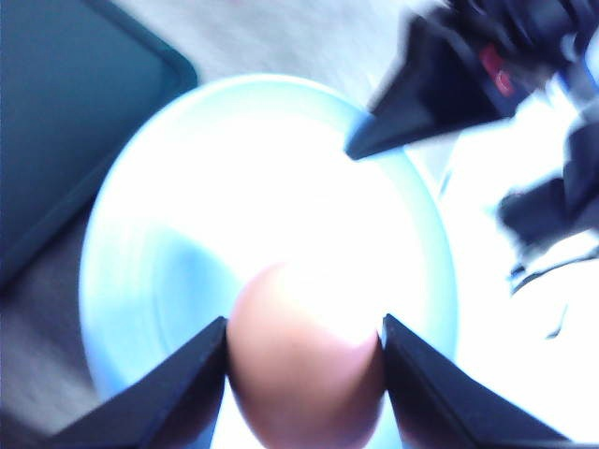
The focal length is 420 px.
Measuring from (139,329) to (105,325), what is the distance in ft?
0.056

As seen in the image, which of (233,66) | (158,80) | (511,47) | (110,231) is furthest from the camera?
(233,66)

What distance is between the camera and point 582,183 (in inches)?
13.30

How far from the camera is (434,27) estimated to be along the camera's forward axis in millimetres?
211

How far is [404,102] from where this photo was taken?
220 mm

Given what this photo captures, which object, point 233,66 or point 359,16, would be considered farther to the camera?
point 359,16

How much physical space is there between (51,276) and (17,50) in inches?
6.09

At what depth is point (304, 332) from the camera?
0.102m

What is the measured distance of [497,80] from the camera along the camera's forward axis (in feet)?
0.681

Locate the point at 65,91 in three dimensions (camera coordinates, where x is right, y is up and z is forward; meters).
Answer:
(-0.161, 0.087, 0.280)

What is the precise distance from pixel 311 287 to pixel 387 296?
146mm

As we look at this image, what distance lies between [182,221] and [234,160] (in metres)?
0.041

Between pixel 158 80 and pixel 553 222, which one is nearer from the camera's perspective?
pixel 158 80

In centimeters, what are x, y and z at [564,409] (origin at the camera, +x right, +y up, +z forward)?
(20.7, -15.2, 34.9)

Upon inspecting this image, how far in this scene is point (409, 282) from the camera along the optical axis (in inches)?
9.91

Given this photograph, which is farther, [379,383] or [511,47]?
[511,47]

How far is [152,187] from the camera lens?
18.4 cm

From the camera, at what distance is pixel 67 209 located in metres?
0.251

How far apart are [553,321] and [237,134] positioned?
0.328m

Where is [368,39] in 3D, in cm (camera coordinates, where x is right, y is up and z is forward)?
(5.7, 18.5, 42.9)

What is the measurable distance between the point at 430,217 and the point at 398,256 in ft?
0.105

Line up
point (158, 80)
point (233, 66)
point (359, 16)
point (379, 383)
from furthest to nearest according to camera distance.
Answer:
point (359, 16) → point (233, 66) → point (158, 80) → point (379, 383)

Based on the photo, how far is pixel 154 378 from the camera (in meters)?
0.088
